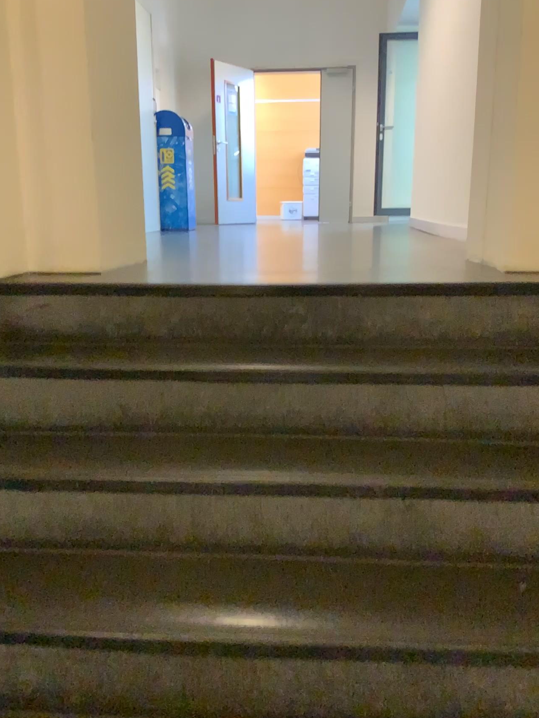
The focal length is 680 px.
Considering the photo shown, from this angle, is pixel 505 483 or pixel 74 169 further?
pixel 74 169

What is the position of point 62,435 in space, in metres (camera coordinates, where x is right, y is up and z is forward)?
(-0.48, -0.18, 1.57)

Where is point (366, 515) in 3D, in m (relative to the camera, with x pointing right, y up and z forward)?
(0.20, -0.32, 1.37)

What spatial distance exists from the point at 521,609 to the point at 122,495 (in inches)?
31.3

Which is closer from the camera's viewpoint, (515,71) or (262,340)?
(262,340)

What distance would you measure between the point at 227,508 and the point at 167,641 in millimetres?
307

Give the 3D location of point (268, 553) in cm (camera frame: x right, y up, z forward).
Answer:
(0, -39, 137)

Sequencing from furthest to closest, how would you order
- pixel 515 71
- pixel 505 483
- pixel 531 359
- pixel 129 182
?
pixel 129 182, pixel 515 71, pixel 531 359, pixel 505 483

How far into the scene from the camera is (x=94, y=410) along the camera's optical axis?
64.7 inches

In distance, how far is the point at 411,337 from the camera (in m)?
1.80

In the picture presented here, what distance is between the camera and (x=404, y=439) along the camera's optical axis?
5.07 ft

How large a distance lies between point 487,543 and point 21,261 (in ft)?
5.09

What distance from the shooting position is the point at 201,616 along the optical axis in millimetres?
1177

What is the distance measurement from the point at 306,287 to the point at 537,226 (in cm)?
71

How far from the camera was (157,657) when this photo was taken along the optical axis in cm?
117

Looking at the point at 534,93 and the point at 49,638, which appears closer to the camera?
the point at 49,638

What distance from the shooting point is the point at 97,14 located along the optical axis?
7.22ft

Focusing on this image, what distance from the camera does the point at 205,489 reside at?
139 cm

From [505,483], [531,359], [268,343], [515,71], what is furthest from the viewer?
[515,71]

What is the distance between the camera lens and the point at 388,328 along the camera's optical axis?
181cm

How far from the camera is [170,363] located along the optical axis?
5.46ft

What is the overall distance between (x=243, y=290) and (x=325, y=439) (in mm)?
513

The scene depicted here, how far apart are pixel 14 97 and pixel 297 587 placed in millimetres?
1658
